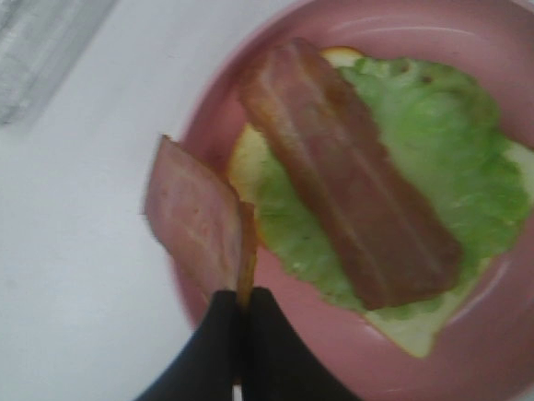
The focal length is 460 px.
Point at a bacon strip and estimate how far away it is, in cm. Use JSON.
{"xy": [400, 257], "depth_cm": 20.4}
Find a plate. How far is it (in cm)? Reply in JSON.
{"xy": [477, 368], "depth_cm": 22.3}
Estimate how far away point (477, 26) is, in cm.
21.3
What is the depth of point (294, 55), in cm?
20.6
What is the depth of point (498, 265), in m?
0.226
